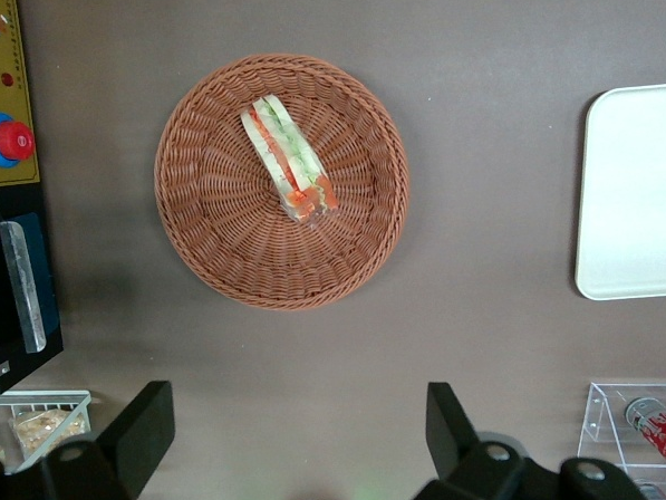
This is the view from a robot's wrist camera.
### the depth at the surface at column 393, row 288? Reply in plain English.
From the viewpoint of this photo, the surface at column 393, row 288 is 582 millimeters away.

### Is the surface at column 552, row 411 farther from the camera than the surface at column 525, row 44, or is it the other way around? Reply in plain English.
Out of the surface at column 552, row 411 and the surface at column 525, row 44, the one further from the camera is the surface at column 552, row 411.

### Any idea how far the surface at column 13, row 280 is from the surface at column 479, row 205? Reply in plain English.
Straight-line distance, the surface at column 13, row 280 to the surface at column 479, row 205: 548 millimeters.

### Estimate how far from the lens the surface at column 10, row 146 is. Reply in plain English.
Seen from the camera, the surface at column 10, row 146 lies at a depth of 462 millimeters.

